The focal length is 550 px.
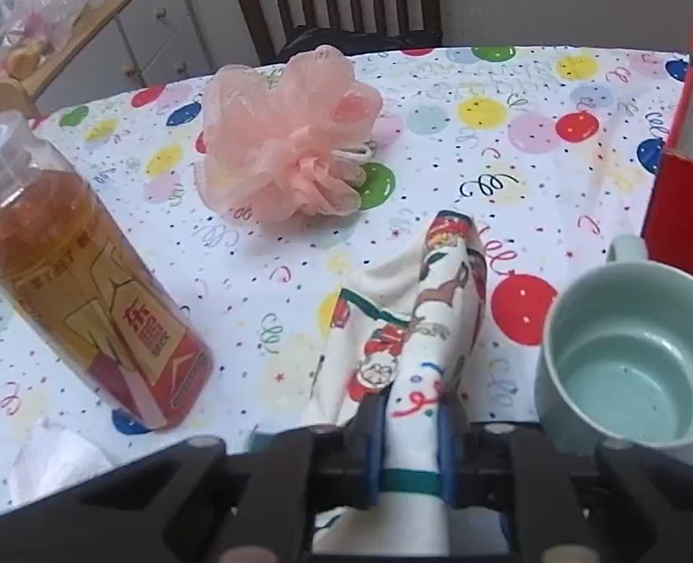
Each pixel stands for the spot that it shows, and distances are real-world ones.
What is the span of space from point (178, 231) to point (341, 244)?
0.446 ft

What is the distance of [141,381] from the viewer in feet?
0.87

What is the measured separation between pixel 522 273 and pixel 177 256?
0.24 m

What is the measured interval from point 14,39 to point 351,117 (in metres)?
0.67

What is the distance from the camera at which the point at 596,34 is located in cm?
106.6

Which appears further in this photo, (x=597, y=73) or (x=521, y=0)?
(x=521, y=0)

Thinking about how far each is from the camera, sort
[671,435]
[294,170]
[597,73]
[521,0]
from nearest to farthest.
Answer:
1. [671,435]
2. [294,170]
3. [597,73]
4. [521,0]

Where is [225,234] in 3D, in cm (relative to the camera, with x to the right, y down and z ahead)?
(-8.9, -3.4, 39.3)

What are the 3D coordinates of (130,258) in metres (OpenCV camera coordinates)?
(-0.104, -0.011, 0.247)

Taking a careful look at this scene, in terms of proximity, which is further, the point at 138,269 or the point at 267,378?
the point at 267,378

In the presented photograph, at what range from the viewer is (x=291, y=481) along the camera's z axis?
0.273 feet

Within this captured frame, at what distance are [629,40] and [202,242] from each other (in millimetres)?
1139

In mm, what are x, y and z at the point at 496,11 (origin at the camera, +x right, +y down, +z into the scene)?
(316, -596, 1065)

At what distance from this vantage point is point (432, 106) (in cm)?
44.0

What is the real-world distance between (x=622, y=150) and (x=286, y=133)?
246mm

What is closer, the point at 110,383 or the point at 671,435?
the point at 671,435

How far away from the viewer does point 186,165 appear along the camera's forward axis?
465 millimetres

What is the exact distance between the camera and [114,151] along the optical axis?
20.35 inches

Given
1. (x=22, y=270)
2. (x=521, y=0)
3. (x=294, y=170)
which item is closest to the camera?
(x=22, y=270)

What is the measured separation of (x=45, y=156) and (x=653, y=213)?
278 millimetres

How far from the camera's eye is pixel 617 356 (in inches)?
9.68

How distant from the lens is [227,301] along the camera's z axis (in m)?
0.35

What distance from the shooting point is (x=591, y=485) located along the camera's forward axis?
0.08m
